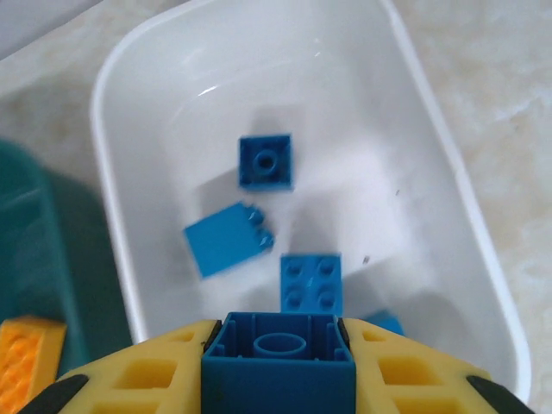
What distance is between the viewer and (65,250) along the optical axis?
0.560ft

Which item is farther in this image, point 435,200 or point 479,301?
point 435,200

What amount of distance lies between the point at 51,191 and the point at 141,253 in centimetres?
5.8

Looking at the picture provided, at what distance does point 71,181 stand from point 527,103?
0.284 m

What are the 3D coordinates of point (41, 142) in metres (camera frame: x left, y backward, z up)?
(0.180, -0.257, 0.052)

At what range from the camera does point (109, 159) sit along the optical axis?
0.568ft

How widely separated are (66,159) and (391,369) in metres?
0.266

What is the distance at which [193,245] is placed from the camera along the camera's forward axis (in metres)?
0.192

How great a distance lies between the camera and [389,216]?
0.209 m

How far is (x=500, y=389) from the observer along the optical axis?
59 mm

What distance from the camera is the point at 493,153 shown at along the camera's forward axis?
208 mm

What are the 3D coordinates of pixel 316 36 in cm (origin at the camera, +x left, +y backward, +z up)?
(-2.5, -21.1, 10.9)

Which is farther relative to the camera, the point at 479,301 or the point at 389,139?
the point at 389,139

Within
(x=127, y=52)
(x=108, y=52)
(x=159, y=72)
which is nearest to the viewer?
(x=127, y=52)

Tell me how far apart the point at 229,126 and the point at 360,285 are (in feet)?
0.442

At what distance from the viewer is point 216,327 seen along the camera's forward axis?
0.086 meters

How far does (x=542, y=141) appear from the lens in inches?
8.03

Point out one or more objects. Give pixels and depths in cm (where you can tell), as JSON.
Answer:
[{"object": "blue brick", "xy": [278, 349]}, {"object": "white container", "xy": [405, 121], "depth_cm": 17.8}]
